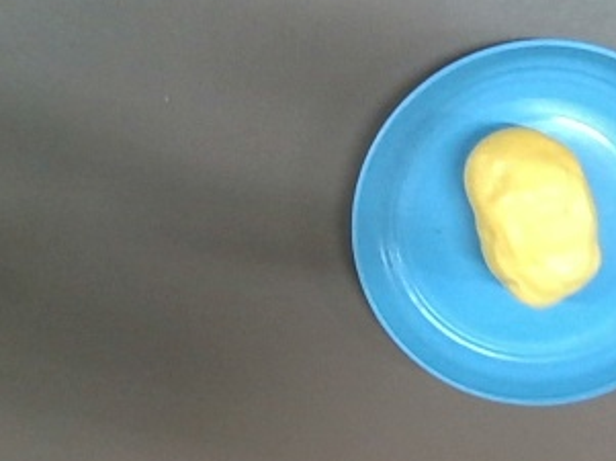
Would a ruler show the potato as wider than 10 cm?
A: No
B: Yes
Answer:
A
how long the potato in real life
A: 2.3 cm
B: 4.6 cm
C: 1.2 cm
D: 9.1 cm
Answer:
D
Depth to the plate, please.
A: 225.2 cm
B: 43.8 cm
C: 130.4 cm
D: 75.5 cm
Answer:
B
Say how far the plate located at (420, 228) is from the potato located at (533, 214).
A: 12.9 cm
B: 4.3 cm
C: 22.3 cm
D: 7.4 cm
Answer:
D
